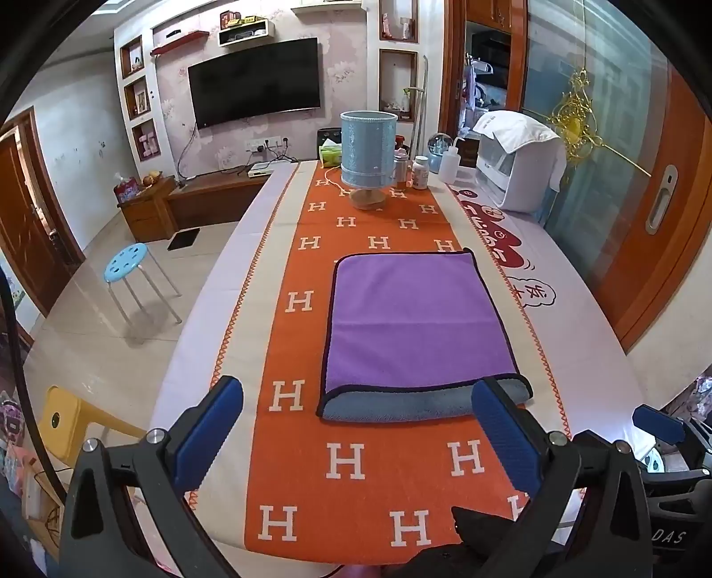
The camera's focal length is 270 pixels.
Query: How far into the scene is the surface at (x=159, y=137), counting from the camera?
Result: 168.3 centimeters
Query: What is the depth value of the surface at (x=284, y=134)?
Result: 193.1 centimeters
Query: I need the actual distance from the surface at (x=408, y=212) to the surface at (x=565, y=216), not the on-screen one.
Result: 58.6 centimeters
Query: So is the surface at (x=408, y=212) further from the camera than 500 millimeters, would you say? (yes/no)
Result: Yes
